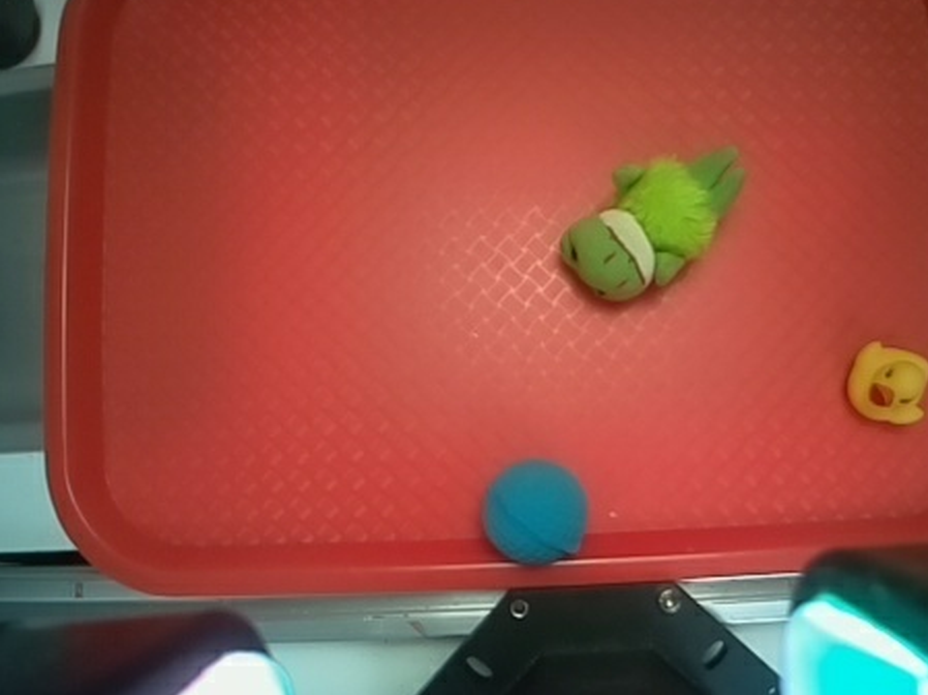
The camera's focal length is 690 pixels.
Q1. Would the yellow duck go between two walls 1cm apart? Reply YES or NO.
A1. NO.

Q2. How far off is the green animal from whoever took this picture, in centimetres?
A2. ~26.7cm.

Q3. What is the distance between the camera and the blue ball, in centimetres?
A3. ~25.5cm.

